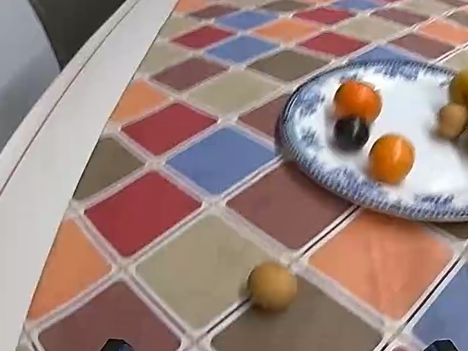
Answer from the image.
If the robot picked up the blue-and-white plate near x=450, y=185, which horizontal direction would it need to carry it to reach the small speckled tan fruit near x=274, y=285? left
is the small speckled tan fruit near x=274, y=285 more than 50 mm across nope
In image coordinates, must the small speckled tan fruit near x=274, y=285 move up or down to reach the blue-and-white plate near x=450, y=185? up
